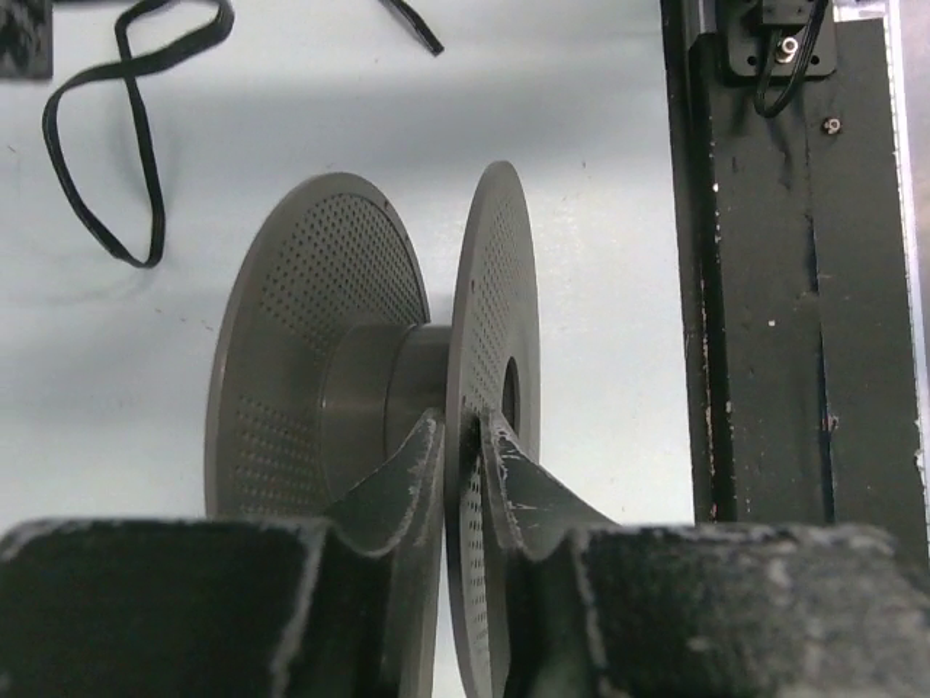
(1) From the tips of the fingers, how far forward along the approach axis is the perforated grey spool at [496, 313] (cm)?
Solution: 3.6 cm
